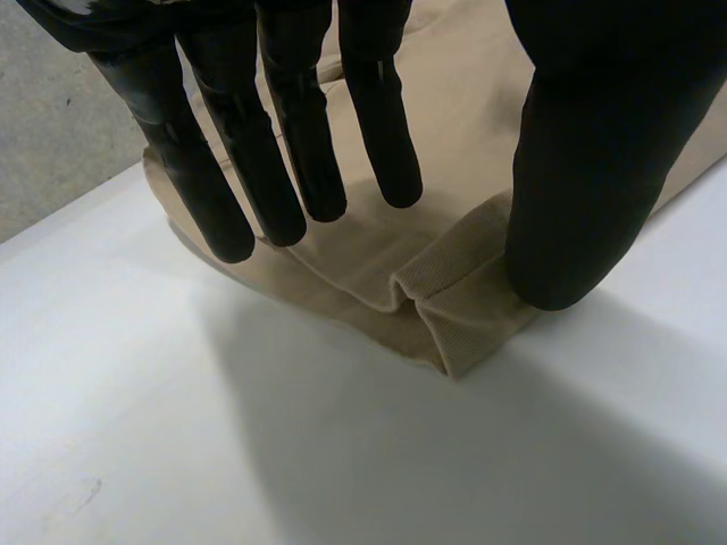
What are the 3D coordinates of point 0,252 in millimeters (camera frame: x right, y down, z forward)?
(-425, -28, 516)

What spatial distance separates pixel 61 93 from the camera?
542 millimetres

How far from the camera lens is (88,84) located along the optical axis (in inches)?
21.70

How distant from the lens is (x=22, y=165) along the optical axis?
545 millimetres

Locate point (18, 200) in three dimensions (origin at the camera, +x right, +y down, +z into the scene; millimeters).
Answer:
(-434, -95, 554)

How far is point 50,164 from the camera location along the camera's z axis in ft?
1.83

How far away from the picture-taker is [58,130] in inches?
21.71

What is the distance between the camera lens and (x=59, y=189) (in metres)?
0.57

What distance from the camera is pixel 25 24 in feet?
1.66

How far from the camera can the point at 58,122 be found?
1.801 feet

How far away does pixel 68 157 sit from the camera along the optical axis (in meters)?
0.57
